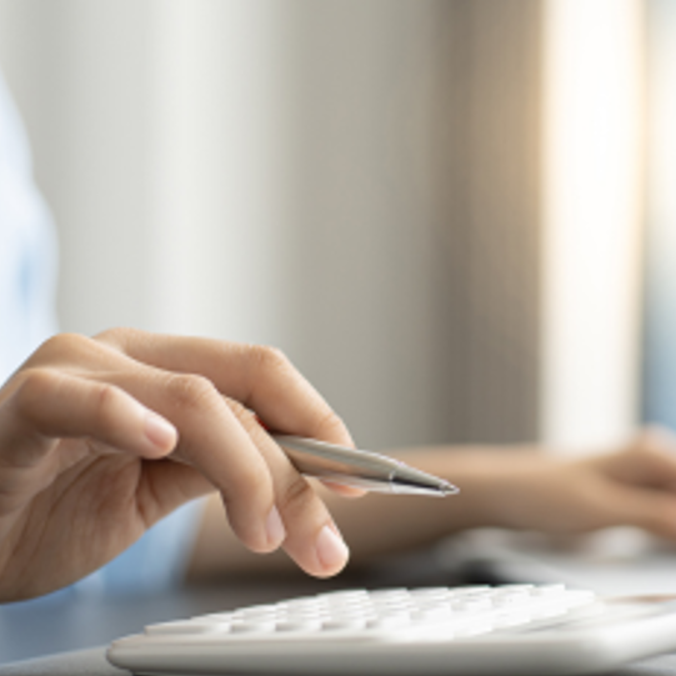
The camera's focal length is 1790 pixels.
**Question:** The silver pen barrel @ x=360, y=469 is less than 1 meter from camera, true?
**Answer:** Yep

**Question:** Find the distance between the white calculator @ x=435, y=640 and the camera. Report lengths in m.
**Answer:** 0.403 meters

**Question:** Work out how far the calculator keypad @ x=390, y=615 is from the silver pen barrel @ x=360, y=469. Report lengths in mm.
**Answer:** 61 millimeters

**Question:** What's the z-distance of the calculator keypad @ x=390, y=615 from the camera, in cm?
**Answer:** 43.3 centimeters

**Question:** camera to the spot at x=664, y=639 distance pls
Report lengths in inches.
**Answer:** 16.0 inches

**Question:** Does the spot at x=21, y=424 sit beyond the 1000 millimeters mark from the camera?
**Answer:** Nope

